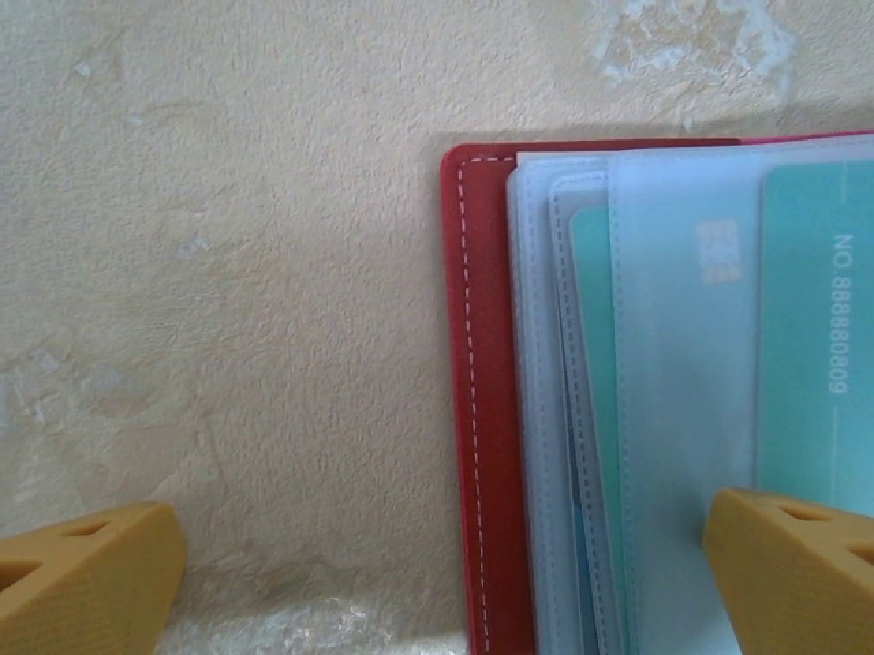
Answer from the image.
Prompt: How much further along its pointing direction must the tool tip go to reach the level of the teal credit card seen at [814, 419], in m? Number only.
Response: 0.007

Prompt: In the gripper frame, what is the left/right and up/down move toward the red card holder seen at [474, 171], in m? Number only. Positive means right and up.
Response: 0.007, 0.054

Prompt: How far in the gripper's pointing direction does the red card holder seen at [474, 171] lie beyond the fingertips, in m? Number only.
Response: 0.030

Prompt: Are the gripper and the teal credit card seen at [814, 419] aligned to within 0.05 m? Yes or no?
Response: no

